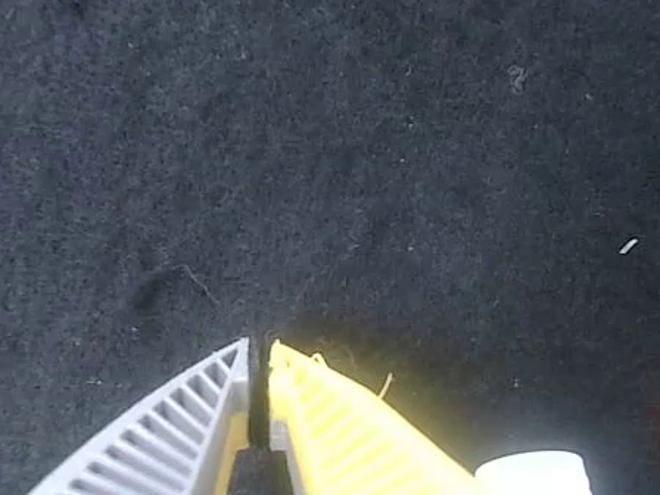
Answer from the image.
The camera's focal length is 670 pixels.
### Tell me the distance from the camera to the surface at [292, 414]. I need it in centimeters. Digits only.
10.3

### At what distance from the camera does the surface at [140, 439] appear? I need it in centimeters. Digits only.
9.6

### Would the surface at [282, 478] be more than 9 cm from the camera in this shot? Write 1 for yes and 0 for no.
1

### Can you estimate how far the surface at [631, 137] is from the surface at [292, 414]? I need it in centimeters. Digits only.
9.2

